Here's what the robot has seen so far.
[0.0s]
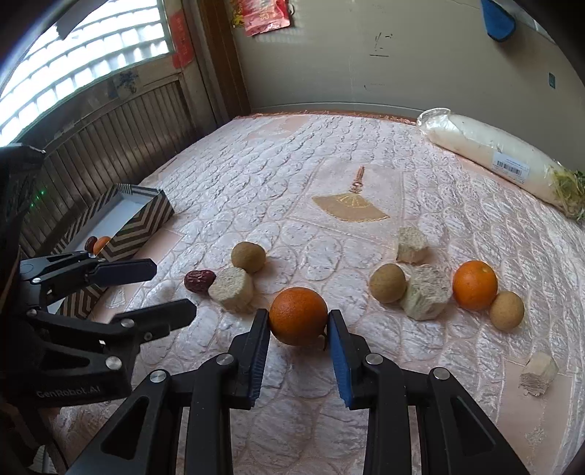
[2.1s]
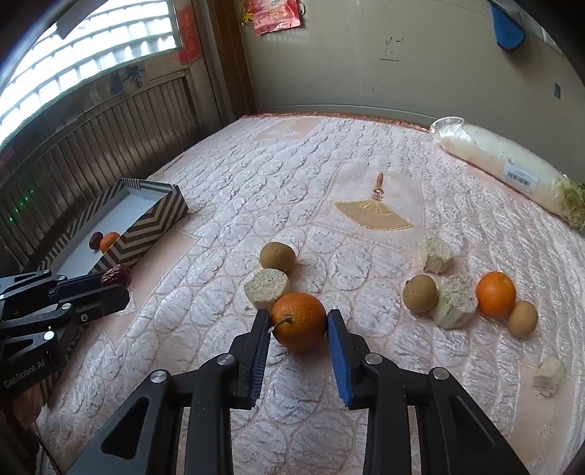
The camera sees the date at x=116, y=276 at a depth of 120 millimeters.
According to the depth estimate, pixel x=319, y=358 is 122 millimeters from the camera.
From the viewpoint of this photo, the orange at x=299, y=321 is 110 millimeters away.
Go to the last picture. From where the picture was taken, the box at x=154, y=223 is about 203 millimeters away.
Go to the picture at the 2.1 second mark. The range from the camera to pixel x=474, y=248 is 155 millimeters.
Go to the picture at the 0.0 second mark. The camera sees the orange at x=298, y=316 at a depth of 107 millimeters.
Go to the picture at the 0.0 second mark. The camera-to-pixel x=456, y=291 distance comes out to 118 millimeters.
